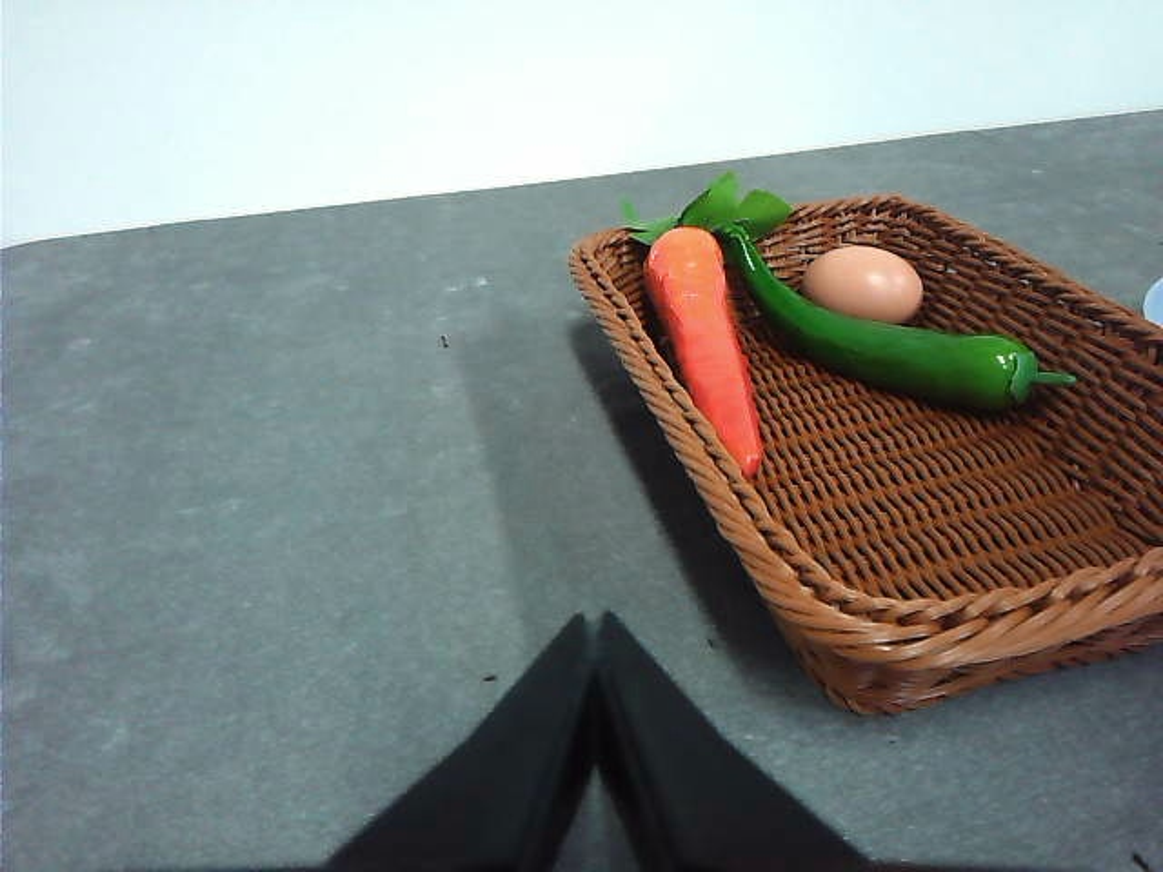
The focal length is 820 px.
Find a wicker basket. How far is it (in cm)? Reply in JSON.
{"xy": [934, 553], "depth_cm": 29.3}
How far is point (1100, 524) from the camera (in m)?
0.30
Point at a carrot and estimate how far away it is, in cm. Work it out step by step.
Location: (684, 262)
Edges: (678, 360), (740, 346)
Span in pixels = √((740 - 678)² + (360 - 346)²) = 64 px
Actual span ≈ 2.8 cm
Distance = focal length · actual span / span in pixels = 820 · 2.8 / 64 = 35.9 cm
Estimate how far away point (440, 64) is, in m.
0.65
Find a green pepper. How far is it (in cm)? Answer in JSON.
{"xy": [984, 373], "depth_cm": 33.6}
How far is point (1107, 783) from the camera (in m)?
0.23
